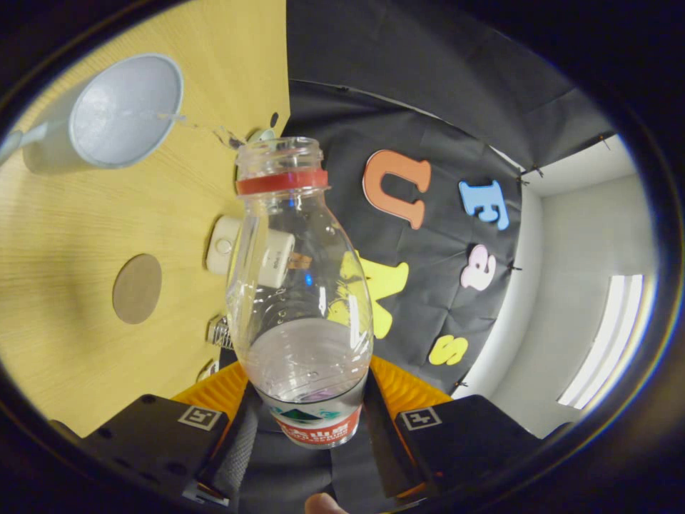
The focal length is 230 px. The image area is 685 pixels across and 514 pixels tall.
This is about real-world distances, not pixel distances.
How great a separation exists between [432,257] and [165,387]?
1072mm

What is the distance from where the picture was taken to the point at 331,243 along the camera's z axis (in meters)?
0.08

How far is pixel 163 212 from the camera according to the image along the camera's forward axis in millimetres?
274

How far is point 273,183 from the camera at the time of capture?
0.07m

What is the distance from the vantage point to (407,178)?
922 millimetres

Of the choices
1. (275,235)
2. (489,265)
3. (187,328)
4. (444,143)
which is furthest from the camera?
(489,265)

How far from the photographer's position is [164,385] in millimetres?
313

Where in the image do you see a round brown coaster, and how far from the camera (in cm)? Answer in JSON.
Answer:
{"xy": [137, 289], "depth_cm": 23.9}

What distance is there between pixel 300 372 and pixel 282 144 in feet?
0.32

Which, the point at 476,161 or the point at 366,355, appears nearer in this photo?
the point at 366,355

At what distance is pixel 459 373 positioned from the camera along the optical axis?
1177 millimetres

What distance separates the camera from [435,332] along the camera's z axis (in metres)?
1.04

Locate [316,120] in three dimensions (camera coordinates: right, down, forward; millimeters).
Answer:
(-84, -639, 796)

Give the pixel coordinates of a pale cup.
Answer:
(116, 113)

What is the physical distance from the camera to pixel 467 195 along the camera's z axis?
1047 mm

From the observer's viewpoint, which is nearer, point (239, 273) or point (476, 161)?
point (239, 273)

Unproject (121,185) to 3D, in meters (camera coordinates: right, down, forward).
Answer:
(-0.250, -0.102, 0.167)

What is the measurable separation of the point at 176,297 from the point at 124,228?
226 millimetres

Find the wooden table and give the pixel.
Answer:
[62, 235]

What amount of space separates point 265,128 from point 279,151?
26.59 inches

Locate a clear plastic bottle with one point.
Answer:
(297, 285)
